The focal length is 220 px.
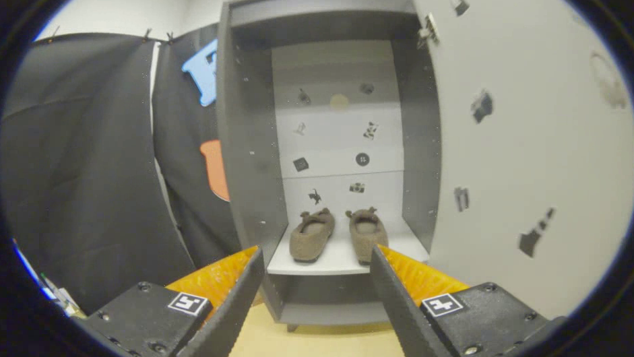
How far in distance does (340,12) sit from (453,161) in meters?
0.405

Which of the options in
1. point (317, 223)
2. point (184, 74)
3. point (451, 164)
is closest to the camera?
point (451, 164)

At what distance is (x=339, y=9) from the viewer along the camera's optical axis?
317mm

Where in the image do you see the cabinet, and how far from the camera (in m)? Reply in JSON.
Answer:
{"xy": [244, 143], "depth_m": 0.407}

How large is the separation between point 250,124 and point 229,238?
840 millimetres

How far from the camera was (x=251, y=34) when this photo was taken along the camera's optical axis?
39.5 centimetres

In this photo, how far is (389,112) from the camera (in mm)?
581

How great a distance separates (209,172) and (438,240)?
1007 millimetres

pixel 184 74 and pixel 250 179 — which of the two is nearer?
pixel 250 179

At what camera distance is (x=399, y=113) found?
577mm

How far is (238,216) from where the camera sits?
1.207 feet

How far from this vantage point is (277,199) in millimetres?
584

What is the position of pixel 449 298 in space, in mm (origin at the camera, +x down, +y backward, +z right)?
(63, -72, 60)

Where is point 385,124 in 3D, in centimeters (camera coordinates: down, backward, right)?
(-17.3, -59.0, 19.6)

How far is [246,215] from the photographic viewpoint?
391mm

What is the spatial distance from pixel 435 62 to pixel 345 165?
0.398 metres

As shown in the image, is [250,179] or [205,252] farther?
[205,252]

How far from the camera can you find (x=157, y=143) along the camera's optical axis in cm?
96.5
